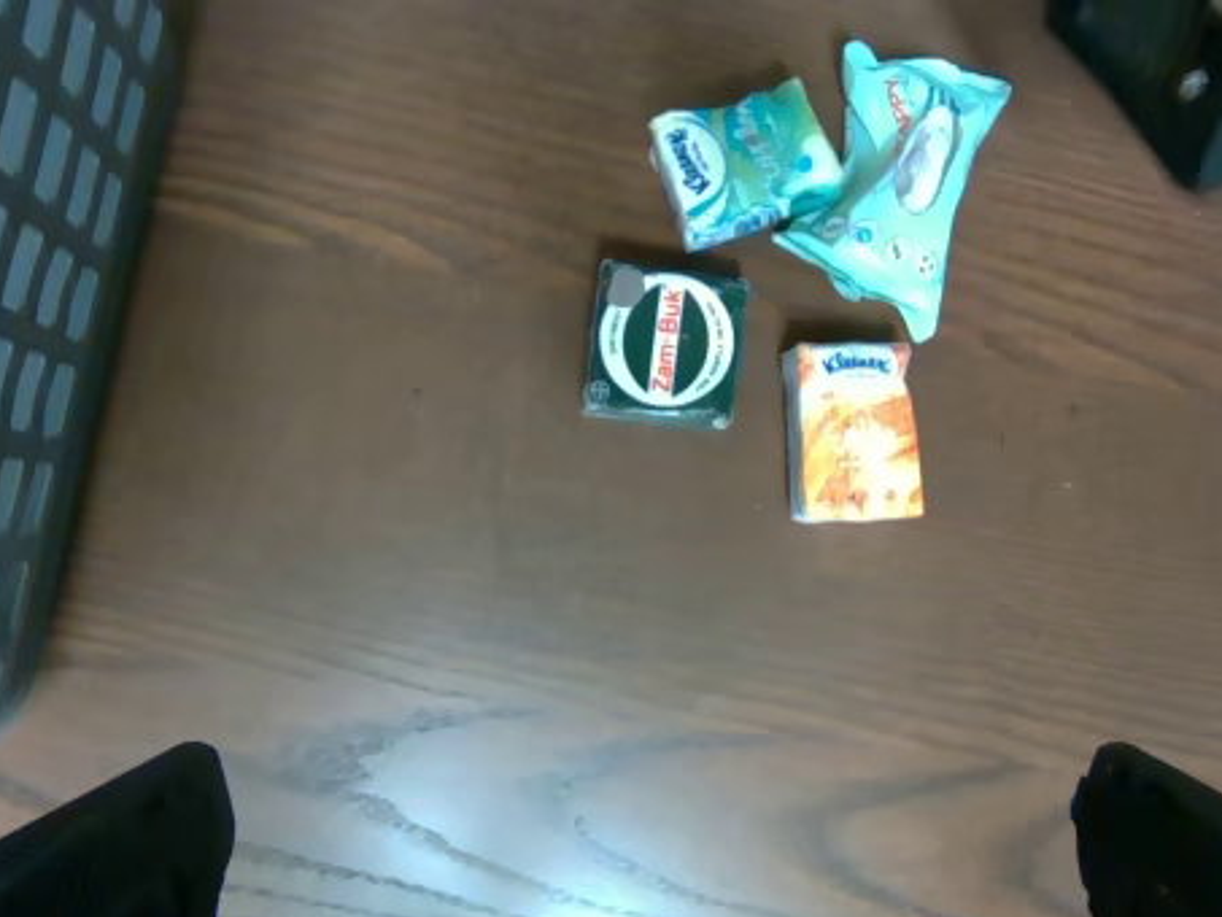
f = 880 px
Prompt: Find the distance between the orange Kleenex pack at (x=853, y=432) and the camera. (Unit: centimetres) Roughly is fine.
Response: I'd estimate 36 centimetres.

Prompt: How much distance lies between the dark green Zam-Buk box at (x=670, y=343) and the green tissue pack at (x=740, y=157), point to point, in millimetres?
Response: Roughly 81 millimetres.

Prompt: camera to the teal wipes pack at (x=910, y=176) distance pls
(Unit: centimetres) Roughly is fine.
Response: I'd estimate 36 centimetres.

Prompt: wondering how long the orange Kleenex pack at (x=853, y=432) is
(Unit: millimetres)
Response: It's 74 millimetres long.

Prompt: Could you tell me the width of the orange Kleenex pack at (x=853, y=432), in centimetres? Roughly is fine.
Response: I'd estimate 5 centimetres.

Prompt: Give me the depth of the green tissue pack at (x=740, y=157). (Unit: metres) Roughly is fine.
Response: 0.36 metres or so.

